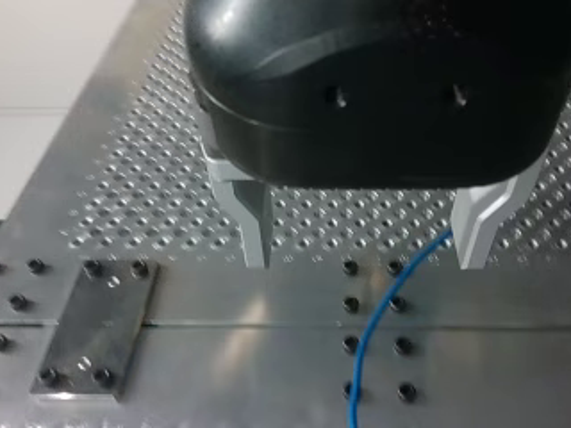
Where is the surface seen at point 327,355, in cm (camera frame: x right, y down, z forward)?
(2.5, 8.4, 31.7)

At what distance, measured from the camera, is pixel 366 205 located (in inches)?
15.98

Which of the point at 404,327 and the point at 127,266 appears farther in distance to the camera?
the point at 127,266

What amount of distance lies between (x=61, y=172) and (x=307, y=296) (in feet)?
0.777

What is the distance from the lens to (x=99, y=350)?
32.6 cm

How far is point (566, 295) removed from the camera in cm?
33.7

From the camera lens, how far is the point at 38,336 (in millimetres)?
341

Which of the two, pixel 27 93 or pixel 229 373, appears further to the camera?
pixel 27 93

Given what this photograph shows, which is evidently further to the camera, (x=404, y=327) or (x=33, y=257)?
(x=33, y=257)

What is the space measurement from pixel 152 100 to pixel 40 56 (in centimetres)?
124.6

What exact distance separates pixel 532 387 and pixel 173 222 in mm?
265

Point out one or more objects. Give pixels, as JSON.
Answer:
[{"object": "blue cable", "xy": [372, 329]}]

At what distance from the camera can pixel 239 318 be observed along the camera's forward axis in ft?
1.118

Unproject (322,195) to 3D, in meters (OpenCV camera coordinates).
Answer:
(0.028, -0.014, 0.417)

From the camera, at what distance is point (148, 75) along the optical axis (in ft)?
1.822

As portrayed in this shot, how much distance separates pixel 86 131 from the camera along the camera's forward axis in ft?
1.615

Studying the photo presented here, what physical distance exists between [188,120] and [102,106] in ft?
0.277

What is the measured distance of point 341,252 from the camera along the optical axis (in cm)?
37.5
